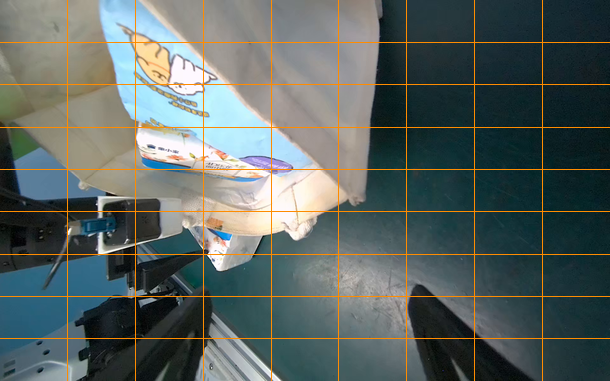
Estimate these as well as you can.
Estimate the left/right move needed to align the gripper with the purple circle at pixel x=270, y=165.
left 2.9 centimetres
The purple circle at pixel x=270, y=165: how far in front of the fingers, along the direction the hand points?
roughly 9.7 centimetres
